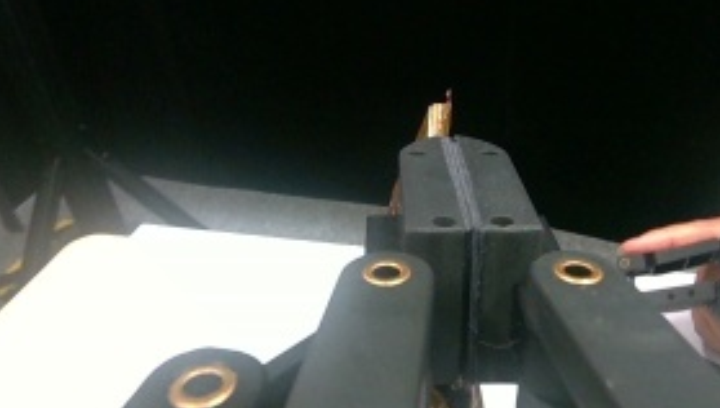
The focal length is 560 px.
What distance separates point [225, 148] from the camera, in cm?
It's roughly 124.3 centimeters from the lens.

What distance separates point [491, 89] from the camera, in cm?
It's roughly 96.6 centimeters from the lens.

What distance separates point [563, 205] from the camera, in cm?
It's roughly 103.5 centimeters from the lens.

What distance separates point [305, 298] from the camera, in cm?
It's roughly 43.9 centimeters from the lens.

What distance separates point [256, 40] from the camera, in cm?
It's roughly 106.4 centimeters from the lens.

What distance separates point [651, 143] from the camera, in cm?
It's roughly 91.6 centimeters from the lens.

